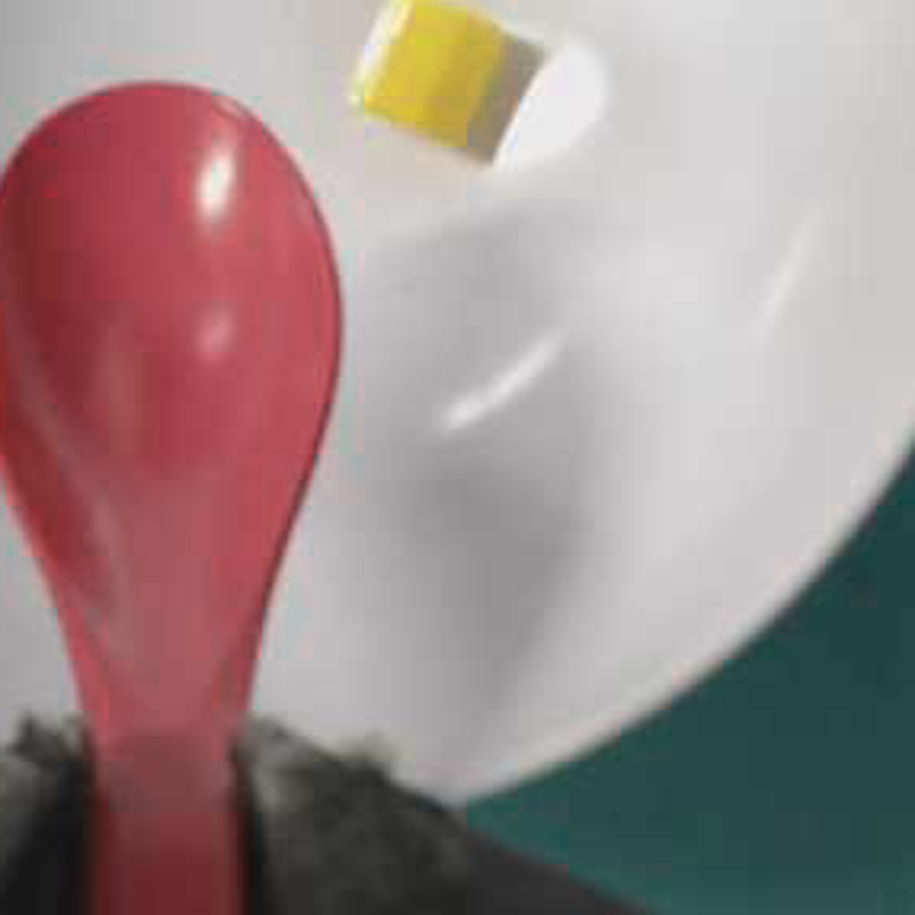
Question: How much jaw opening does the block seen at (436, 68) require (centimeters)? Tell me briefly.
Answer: Width-wise, the block seen at (436, 68) comes in at 1.6 cm.

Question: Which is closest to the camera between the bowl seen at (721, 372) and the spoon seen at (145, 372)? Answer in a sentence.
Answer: Of the two, the bowl seen at (721, 372) and the spoon seen at (145, 372), the one nearest the camera is the spoon.

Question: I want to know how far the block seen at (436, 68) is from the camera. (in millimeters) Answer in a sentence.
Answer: Looking through the camera, the block seen at (436, 68) is about 255 mm away.

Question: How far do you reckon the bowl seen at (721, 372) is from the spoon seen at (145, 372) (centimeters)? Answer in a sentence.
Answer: The estimated distance from the spoon seen at (145, 372) to the bowl seen at (721, 372) is 8.9 cm.

